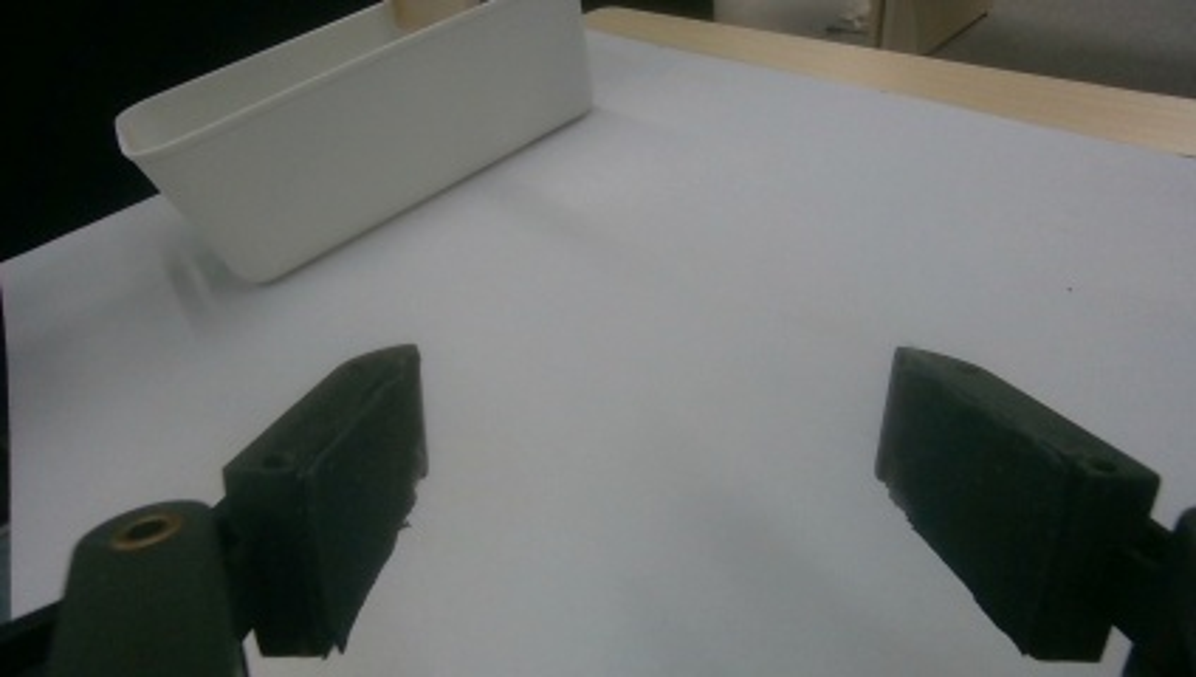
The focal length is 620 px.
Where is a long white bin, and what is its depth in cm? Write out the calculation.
Location: (317, 133)
Endpoints: (177, 202), (581, 36)
Apparent span = √((581 - 177)² + (202 - 36)²) = 437 px
True span ≈ 25.7 cm
Distance = focal length · true span / apparent span = 620 · 25.7 / 437 = 36.5 cm
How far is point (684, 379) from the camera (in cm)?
25.1
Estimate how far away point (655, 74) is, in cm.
46.0
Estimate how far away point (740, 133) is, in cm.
37.7
